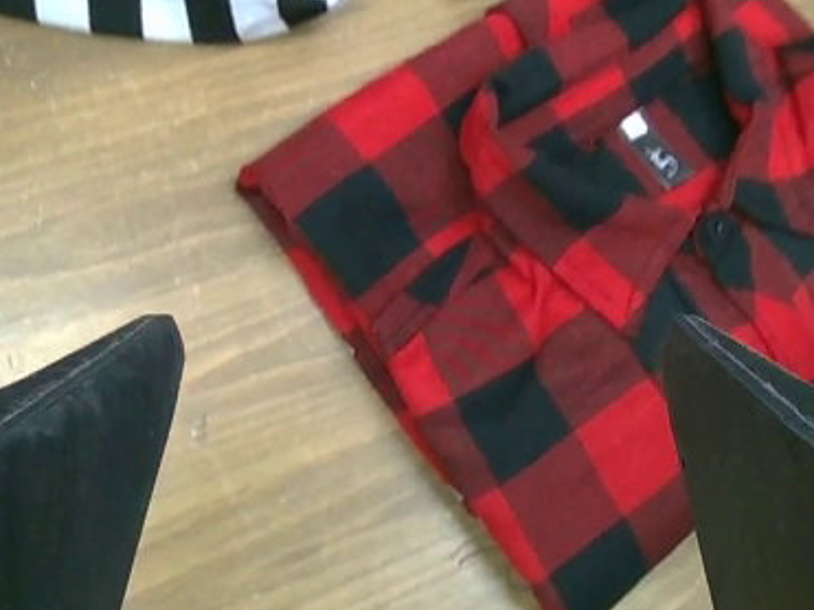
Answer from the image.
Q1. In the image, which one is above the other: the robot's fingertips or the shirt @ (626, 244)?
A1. the shirt @ (626, 244)

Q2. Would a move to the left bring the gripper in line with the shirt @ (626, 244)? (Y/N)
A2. N

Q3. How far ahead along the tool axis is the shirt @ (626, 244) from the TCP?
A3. 13.9 centimetres

